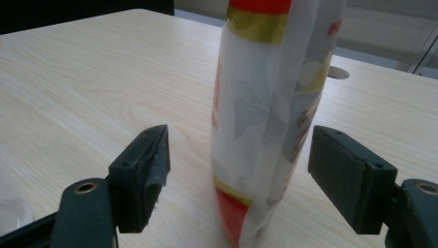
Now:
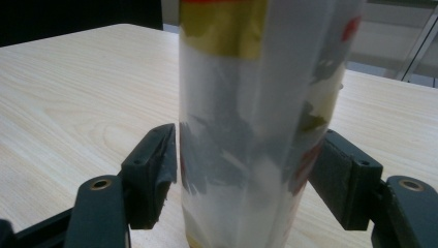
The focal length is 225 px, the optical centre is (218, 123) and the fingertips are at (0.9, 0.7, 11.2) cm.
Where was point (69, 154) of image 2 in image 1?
[102, 126]
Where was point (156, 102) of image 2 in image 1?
[174, 85]
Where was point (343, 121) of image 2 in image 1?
[345, 107]
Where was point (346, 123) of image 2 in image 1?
[348, 109]
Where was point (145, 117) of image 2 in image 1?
[165, 97]
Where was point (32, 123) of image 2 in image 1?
[66, 99]
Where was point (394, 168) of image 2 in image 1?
[388, 150]
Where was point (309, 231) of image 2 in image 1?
[307, 195]
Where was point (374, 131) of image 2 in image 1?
[374, 117]
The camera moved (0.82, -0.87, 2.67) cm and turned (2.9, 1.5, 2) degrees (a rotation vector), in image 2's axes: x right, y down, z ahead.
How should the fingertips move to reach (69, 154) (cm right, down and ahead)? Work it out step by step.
In image 1: (102, 126)
Lens distortion: small
With the camera's turn undone = (102, 126) rotated by (-2.9, -1.5, -2) degrees = (95, 142)
Shift in x = 95 - 69 = 26 px
Pixels from centre = 95 - 218 = -123 px
Depth = (focal length * move right - pixels from centre * move ahead) / shift = (225 * 0.82 - (-123) * 2.67) / 26 = (184.5 - (-328.41)) / 26 = 512.91 / 26 = 19.7 cm
Right of the camera = (x - centre x) * depth / focal length = (69 - 218) * 19.7 / 225 = -13.0 cm
Down from the camera = (y - centre y) * depth / focal length = (154 - 123) * 19.7 / 225 = 2.7 cm
Offset = (right, down, depth) - fingertips = (-13.0, 2.7, 19.7) - (0.9, 0.7, 11.2) = (-13.9, 2.0, 8.5) cm
Between the fingers? no
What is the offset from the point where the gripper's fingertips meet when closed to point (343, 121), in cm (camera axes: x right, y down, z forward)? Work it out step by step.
In image 1: (345, 107)
Lens distortion: small
With the camera's turn undone = (345, 107) rotated by (-2.9, -1.5, -2) degrees = (337, 114)
Shift in y = 114 - 121 = -7 px, too small to triangulate
Estimated depth: about 26.3 cm
Right of the camera = (x - centre x) * depth / focal length = (343 - 218) * 26.3 / 225 = 14.6 cm
Down from the camera = (y - centre y) * depth / focal length = (121 - 123) * 26.3 / 225 = -0.2 cm
Offset = (right, down, depth) - fingertips = (14.6, -0.2, 26.3) - (0.9, 0.7, 11.2) = (13.7, -0.9, 15.1) cm
Between the fingers? no
